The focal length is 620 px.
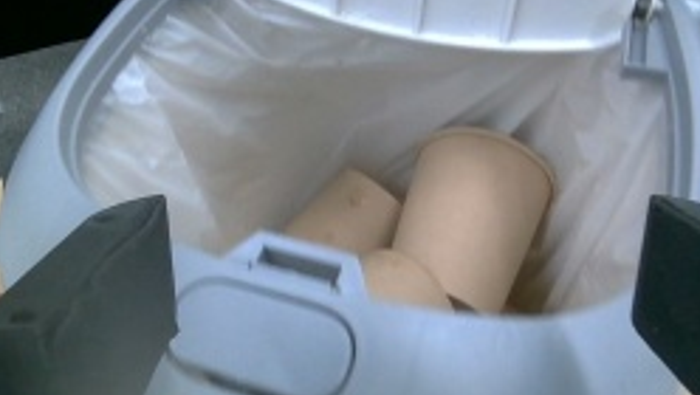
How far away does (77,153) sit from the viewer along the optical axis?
17.3cm

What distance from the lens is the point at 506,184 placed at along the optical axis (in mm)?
283

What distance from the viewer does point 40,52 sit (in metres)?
1.57

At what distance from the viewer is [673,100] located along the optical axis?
173 millimetres

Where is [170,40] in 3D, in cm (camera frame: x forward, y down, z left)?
(21.7, -5.6, 6.4)

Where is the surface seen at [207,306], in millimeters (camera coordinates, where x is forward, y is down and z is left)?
(133, 23, 31)

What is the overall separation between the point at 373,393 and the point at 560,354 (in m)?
0.04

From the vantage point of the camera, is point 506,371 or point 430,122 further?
point 430,122

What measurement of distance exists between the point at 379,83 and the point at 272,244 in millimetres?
142

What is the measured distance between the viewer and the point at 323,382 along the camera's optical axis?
0.12m

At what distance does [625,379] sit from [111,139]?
0.16 metres

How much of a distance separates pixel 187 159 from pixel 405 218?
10.4cm

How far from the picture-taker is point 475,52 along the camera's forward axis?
0.23 m

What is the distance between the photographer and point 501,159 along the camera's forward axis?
0.938ft

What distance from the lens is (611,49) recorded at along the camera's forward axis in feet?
0.69

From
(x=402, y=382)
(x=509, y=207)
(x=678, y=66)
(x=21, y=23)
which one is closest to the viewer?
(x=402, y=382)

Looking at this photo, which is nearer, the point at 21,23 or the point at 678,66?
the point at 678,66

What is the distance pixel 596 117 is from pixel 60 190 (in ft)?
0.62

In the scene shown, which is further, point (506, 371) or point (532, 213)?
point (532, 213)

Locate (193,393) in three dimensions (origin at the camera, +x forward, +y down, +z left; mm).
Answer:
(125, 40, 32)

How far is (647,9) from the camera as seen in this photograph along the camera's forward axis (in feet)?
0.64

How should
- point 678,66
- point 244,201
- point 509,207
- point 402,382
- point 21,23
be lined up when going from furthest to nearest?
point 21,23 > point 244,201 > point 509,207 > point 678,66 > point 402,382

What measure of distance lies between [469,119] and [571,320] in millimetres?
173
